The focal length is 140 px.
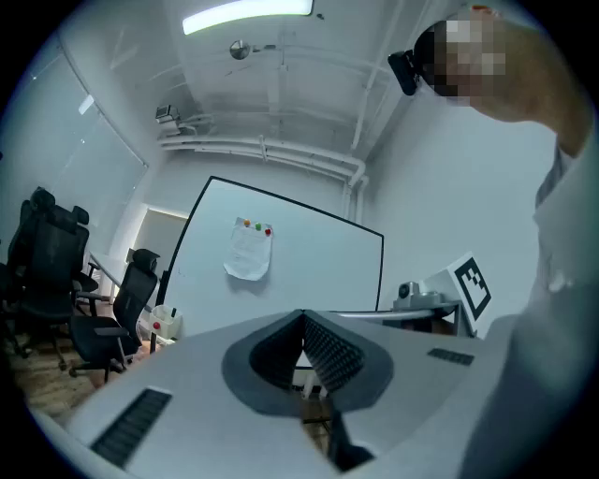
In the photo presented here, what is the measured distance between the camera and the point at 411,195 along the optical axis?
1.18 m

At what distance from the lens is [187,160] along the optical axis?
1.88 metres

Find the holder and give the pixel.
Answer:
[161, 323]

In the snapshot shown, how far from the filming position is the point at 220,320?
0.56 m

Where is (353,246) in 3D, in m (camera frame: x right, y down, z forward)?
(0.325, 0.041, 0.840)

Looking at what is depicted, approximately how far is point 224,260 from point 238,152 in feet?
6.02

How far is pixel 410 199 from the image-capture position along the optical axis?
3.906 feet

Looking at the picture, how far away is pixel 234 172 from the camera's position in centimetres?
188.1

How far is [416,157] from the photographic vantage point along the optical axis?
112.7 centimetres

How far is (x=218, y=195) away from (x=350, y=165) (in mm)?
1683

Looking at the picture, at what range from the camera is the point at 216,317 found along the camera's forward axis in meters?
0.55

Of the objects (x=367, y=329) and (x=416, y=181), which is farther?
(x=416, y=181)

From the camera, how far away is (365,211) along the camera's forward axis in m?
1.85

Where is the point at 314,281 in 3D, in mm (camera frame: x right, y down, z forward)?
(70, 217, 721)

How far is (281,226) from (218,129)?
86.21 inches

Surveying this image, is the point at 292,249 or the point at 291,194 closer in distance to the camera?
the point at 292,249

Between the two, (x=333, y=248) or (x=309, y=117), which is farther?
(x=309, y=117)

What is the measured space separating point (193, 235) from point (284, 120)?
229.1 centimetres
